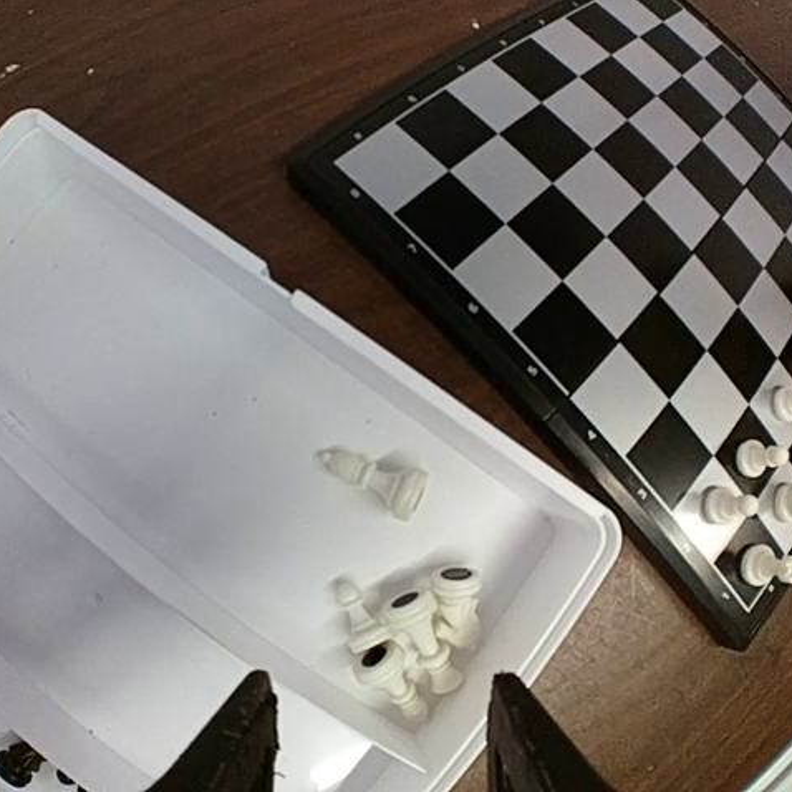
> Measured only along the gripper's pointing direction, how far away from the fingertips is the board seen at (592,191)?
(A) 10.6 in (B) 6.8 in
B
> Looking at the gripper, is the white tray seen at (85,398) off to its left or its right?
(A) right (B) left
B
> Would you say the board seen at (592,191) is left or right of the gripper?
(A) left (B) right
B
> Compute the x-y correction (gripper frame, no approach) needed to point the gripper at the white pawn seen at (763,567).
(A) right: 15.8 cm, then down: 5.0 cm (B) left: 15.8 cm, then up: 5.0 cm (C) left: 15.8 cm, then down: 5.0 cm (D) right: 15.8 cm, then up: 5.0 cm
A
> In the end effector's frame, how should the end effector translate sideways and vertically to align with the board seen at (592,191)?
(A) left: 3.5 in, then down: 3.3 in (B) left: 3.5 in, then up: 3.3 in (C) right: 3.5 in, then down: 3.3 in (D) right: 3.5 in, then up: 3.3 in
D
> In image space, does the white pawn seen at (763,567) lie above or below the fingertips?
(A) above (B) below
A
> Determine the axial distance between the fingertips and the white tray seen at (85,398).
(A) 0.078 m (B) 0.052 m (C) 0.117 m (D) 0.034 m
C
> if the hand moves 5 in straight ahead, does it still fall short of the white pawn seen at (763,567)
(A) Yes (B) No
B
